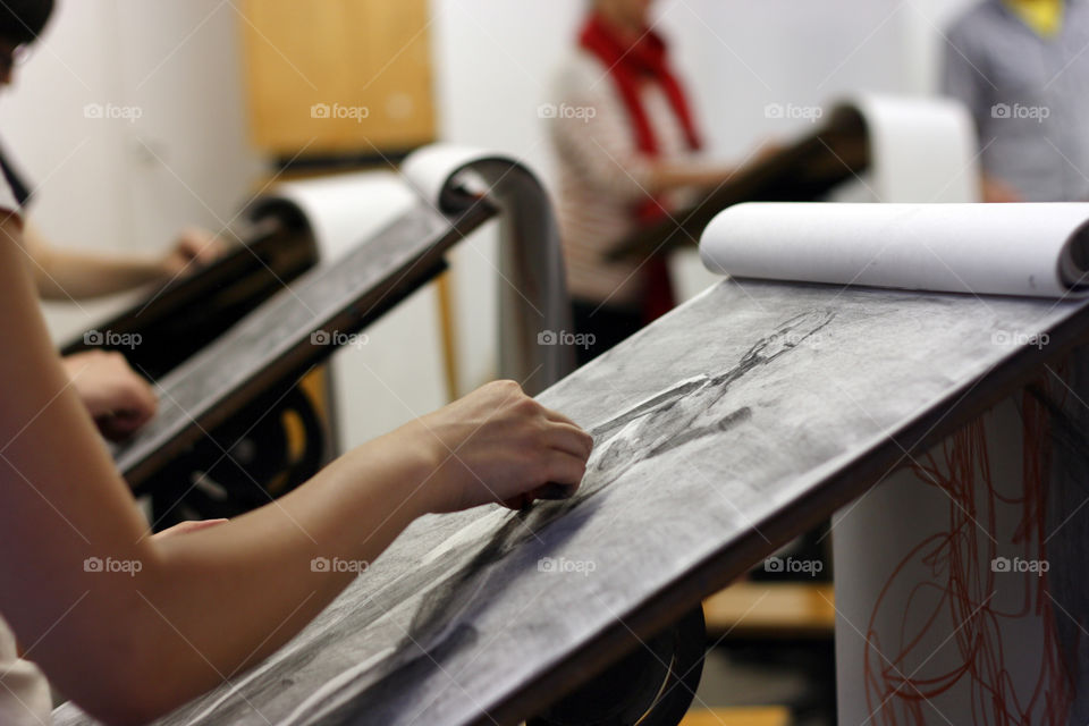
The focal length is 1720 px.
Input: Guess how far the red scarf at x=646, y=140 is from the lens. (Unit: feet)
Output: From where the picture was taken, the red scarf at x=646, y=140 is about 14.0ft away.
